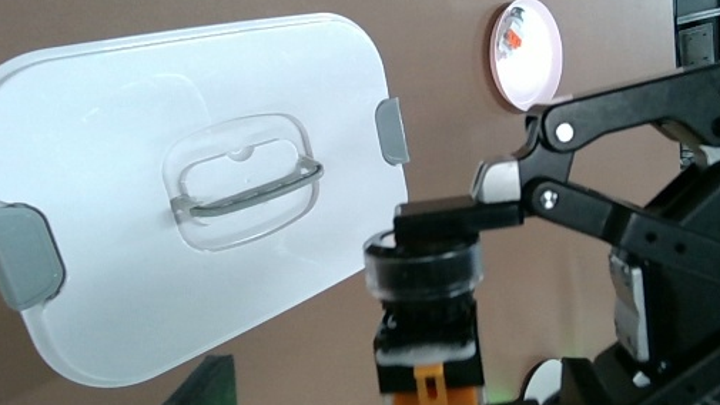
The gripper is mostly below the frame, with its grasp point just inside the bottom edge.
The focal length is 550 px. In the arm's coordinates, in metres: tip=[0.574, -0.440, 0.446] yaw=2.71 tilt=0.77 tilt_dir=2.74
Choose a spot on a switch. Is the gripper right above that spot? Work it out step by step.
Switch: pixel (428, 367)
Where the gripper would land: (397, 387)
Error right in the image: about -0.004 m
Error up in the image: about 0.014 m
Image right, in the arm's axes = (cos(yaw), sin(yaw)) = (cos(2.71), sin(2.71)) = (-0.908, 0.418)
Image up, in the arm's axes = (-sin(yaw), cos(yaw)) = (-0.418, -0.908)
Move = error right * image right + error up * image up = -0.004 * (-0.908, 0.418) + 0.014 * (-0.418, -0.908) = (-0.002, -0.014) m
New position = tip + move = (0.574, -0.440) + (-0.002, -0.014) = (0.572, -0.454) m
Length of the move = sqrt((-0.002)^2 + (-0.014)^2) = 0.014 m
Lined up (within 0.02 m)? 0.014 < 0.02, so yes
